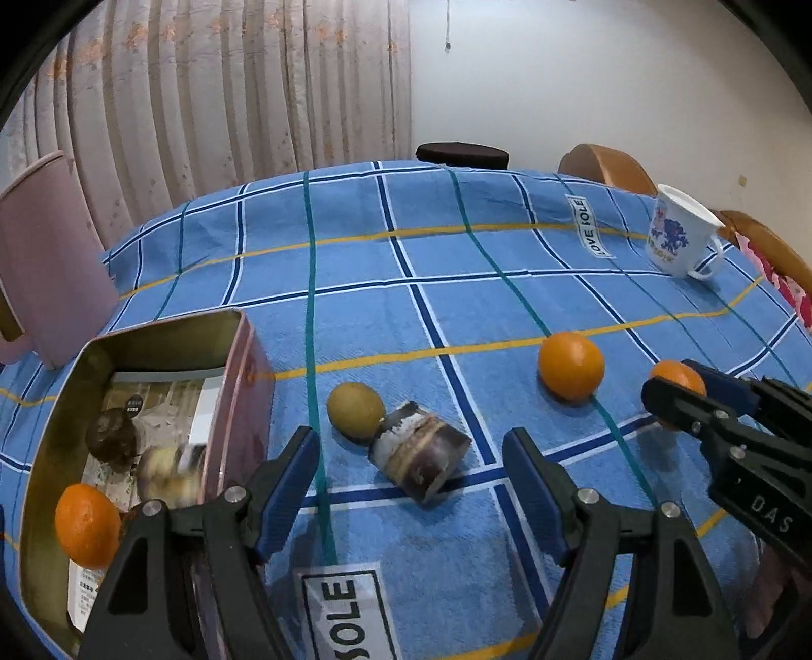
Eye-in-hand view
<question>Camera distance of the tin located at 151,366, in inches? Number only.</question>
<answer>6.3</answer>
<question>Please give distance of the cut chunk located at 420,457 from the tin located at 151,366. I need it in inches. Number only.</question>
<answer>7.4</answer>
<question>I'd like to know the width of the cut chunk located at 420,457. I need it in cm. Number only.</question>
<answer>3.3</answer>
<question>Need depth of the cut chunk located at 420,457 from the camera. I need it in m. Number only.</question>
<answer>0.108</answer>
